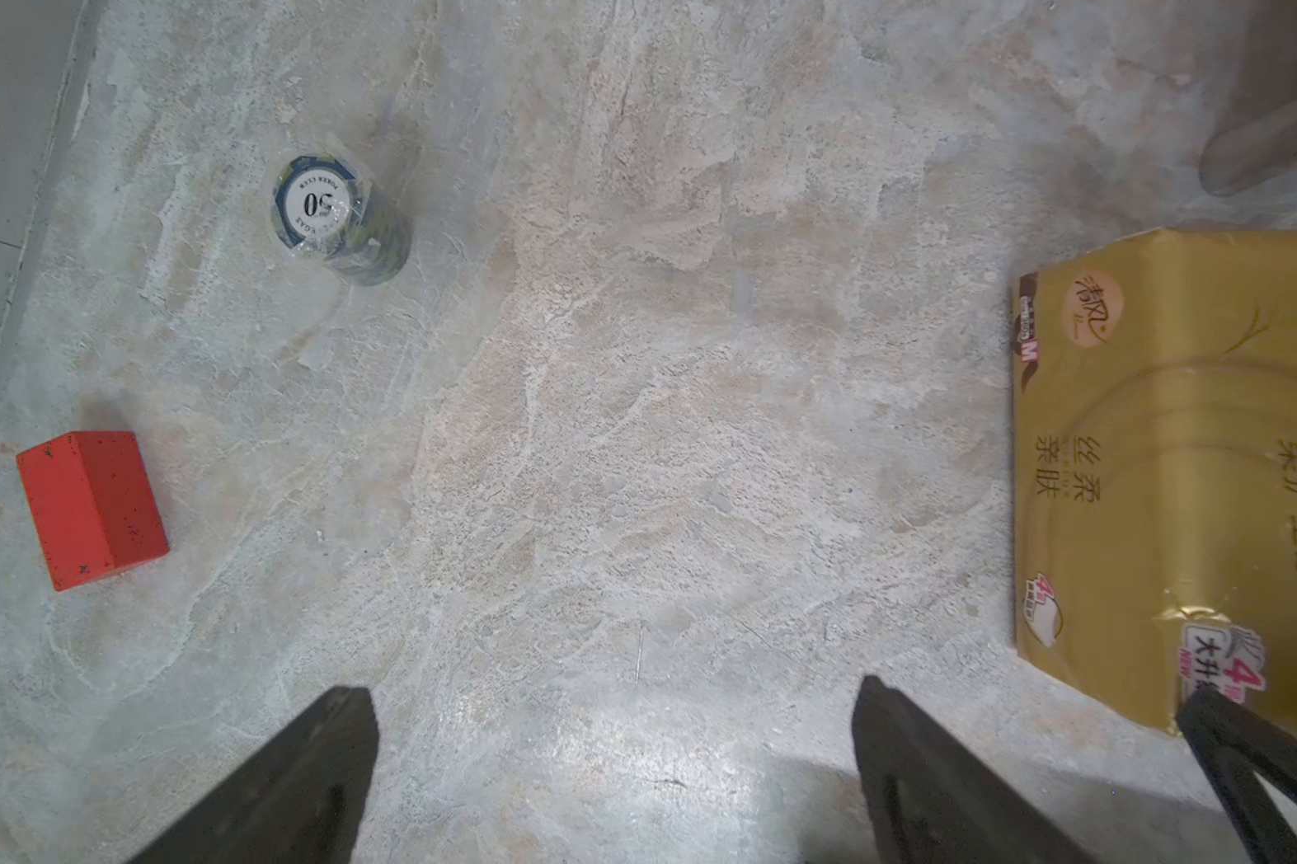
real length of the red block in inches? Reply in plain English.
Around 2.3 inches long.
